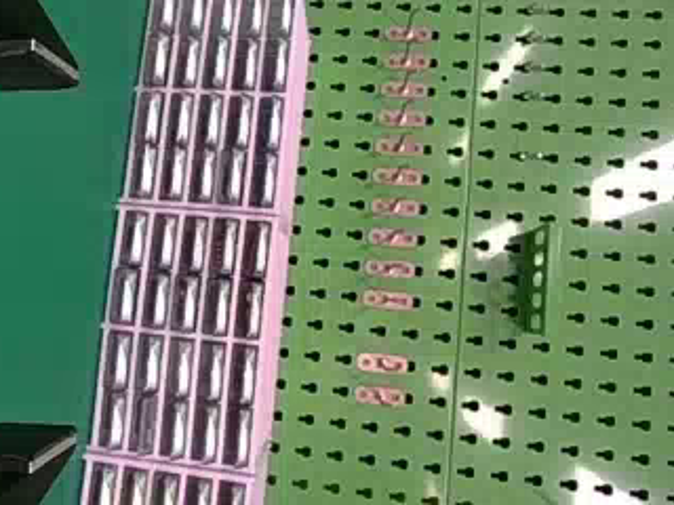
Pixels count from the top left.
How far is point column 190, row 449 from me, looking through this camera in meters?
0.557
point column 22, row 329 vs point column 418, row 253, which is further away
point column 418, row 253
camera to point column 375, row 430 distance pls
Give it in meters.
0.715
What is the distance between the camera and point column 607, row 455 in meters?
0.699
